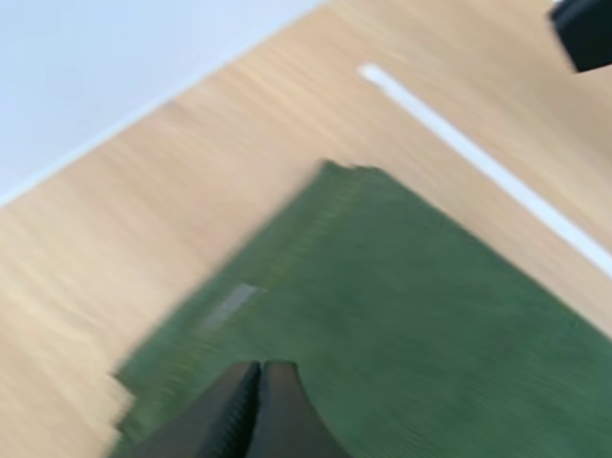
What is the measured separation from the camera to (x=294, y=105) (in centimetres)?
32.2

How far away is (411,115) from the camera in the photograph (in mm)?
328

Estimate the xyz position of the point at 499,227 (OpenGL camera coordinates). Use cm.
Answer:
(10.8, 0.1, -29.9)

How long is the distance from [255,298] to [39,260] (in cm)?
11.2

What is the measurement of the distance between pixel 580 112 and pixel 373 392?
9.50 inches

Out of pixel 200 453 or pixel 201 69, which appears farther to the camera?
pixel 201 69

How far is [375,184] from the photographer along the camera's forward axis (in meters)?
0.266

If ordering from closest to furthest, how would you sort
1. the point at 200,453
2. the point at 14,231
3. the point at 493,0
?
1. the point at 200,453
2. the point at 14,231
3. the point at 493,0

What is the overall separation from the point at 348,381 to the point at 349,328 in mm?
23

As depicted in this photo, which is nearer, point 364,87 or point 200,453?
point 200,453

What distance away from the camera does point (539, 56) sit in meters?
0.364

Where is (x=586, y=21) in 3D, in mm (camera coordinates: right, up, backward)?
(93, 69, -177)

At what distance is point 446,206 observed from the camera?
301 mm

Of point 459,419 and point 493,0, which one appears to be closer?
point 459,419

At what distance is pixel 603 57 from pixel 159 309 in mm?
211

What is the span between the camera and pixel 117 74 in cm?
27.3

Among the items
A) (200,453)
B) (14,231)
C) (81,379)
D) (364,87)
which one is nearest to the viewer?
(200,453)

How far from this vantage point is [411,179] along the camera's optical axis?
307mm

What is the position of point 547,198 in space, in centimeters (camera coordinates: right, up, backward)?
(14.1, 1.8, -31.1)

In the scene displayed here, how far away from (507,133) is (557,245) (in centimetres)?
7.8

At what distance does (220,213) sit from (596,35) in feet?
0.610

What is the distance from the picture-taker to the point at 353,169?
0.278m

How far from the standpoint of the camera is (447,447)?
214mm
